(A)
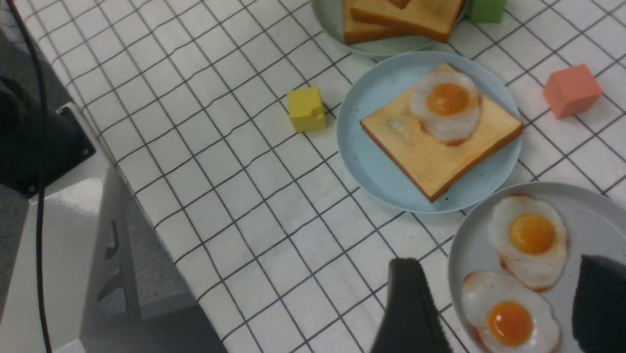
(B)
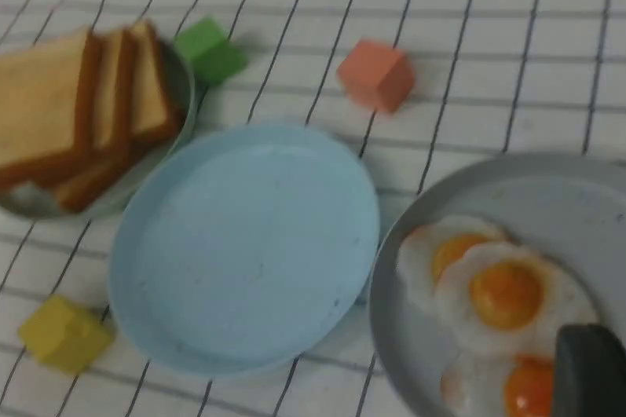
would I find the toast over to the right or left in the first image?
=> right
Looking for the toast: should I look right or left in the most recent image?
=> left
